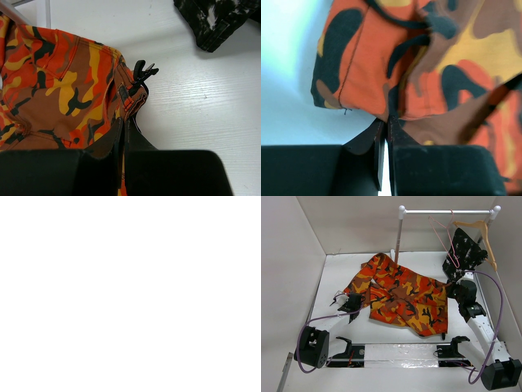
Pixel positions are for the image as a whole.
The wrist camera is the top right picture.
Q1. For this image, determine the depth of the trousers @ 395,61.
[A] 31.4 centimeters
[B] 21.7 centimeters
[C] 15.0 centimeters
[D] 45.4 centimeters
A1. C

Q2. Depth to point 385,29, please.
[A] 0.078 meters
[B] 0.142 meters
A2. B

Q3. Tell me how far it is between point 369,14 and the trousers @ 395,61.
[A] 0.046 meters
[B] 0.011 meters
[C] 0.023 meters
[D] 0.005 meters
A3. A

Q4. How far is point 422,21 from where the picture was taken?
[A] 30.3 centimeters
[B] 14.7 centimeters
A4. B

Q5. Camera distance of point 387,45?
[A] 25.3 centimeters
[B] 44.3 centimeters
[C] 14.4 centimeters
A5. C

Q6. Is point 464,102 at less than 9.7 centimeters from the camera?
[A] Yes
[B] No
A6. B

